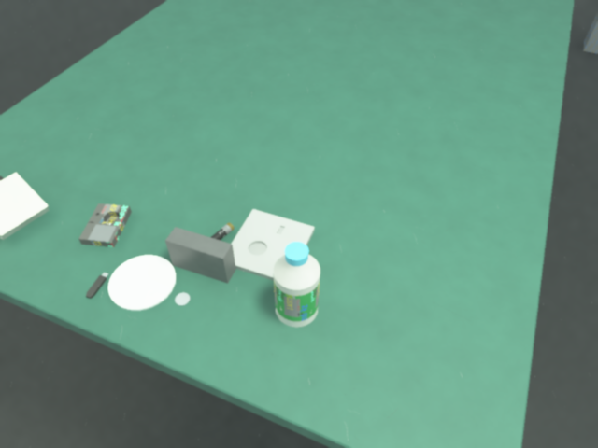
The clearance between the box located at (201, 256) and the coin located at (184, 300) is 3.8 centimeters.
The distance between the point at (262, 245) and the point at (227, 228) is 6.4 centimeters.
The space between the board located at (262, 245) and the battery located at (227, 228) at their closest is 1.1 centimeters.
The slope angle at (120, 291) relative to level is 0°.
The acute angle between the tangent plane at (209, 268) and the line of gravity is 0°.
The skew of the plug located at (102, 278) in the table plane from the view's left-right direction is 71°.
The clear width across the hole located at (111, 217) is 2.8 centimeters.
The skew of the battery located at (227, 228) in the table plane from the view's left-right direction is 51°.
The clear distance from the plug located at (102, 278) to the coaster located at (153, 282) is 0.7 centimeters.
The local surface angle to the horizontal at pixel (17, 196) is 29°.
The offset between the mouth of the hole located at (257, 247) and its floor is 0.6 centimeters.
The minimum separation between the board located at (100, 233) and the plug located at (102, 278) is 5.3 centimeters.
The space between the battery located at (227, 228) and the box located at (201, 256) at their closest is 2.4 centimeters.
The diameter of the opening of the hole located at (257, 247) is 3.0 centimeters.
